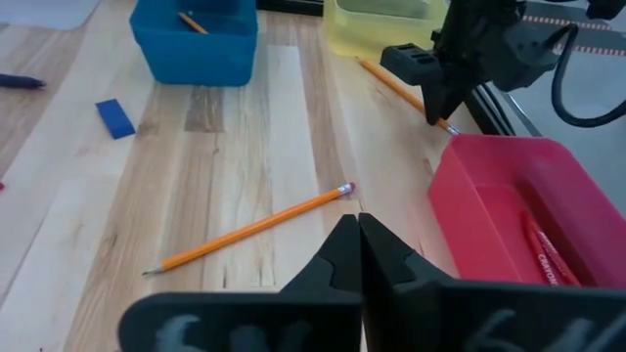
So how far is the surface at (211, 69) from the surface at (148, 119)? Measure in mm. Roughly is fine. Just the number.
87
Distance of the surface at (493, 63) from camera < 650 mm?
Yes
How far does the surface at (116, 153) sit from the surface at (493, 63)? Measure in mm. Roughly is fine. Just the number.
364
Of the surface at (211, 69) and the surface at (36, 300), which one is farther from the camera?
surface at (211, 69)
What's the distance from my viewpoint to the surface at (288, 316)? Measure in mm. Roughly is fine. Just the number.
37
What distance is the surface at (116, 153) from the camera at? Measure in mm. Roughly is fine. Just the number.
290
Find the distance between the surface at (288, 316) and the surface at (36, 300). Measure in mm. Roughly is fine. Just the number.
256
